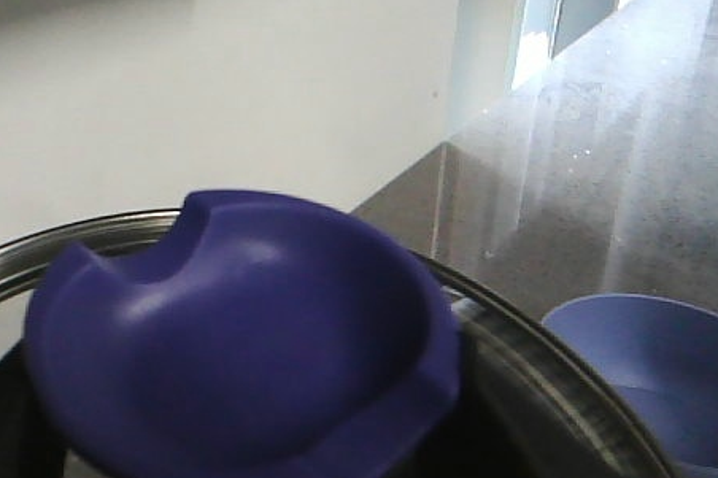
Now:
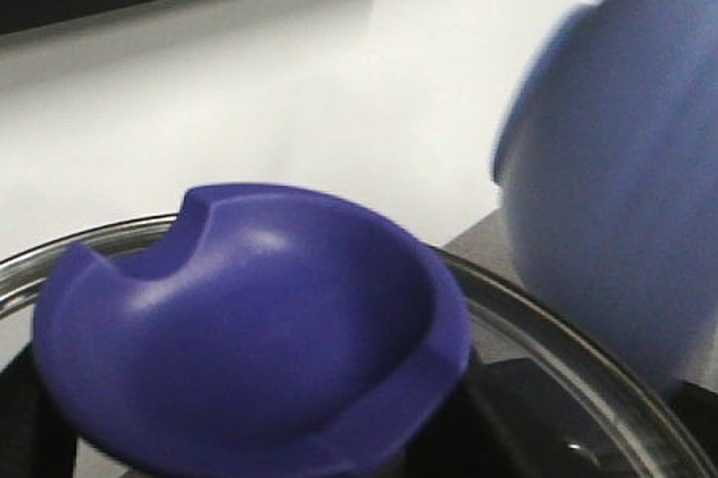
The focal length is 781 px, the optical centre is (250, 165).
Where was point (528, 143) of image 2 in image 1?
moved
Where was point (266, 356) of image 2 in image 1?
moved
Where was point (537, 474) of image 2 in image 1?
on the gripper
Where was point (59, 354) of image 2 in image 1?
on the gripper
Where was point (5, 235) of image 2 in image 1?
out of view
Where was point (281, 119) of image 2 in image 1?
[94, 119]
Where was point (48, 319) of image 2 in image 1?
on the gripper
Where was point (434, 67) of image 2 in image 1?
[275, 57]
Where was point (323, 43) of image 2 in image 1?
[138, 33]
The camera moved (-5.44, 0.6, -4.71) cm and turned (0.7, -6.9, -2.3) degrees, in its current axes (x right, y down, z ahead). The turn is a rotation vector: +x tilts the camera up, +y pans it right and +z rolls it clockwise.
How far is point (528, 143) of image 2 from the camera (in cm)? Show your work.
In image 1: it moved, so can't triangulate
Depth ≈ 23.2 cm
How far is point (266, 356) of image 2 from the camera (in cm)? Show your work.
In image 1: it moved, so can't triangulate
Depth ≈ 11.3 cm
